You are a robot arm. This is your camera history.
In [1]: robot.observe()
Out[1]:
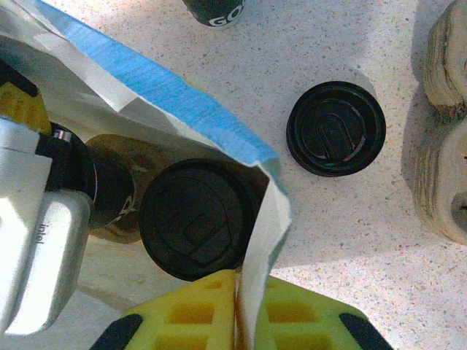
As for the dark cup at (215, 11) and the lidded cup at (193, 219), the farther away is the dark cup.
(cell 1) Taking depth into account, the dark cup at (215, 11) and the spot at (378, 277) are 0.320 m apart.
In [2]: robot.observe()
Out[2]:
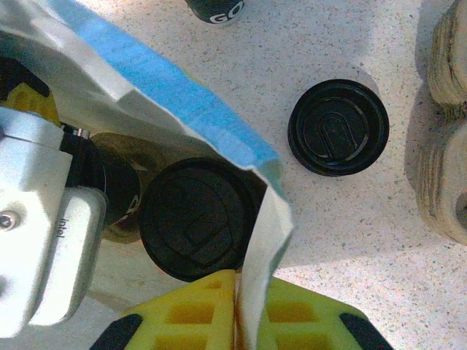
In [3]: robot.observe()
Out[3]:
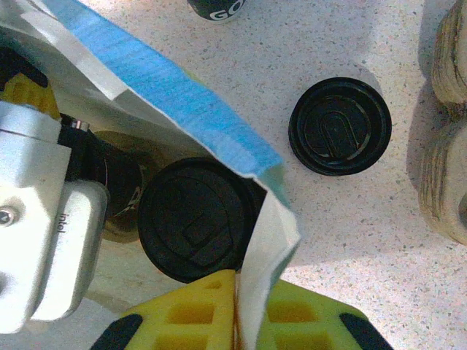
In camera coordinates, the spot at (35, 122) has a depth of 0.070 m.
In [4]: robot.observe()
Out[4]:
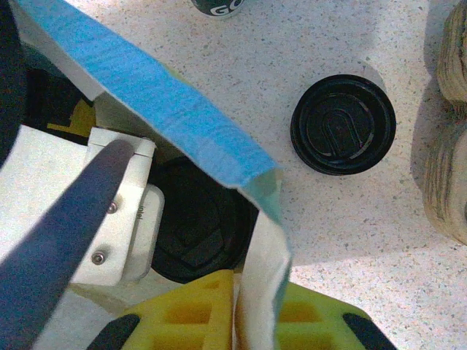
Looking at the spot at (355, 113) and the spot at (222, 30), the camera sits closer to the spot at (355, 113).
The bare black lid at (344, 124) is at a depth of 0.270 m.
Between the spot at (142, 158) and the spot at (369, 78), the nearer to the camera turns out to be the spot at (142, 158).
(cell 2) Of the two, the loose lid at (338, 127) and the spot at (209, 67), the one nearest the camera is the loose lid at (338, 127).
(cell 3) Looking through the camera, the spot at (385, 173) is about 0.292 m away.
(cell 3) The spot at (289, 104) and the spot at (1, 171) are 0.277 m apart.
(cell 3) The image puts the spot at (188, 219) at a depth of 0.192 m.
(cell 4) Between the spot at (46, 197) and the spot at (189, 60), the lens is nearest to the spot at (46, 197).
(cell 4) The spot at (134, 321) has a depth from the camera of 0.060 m.
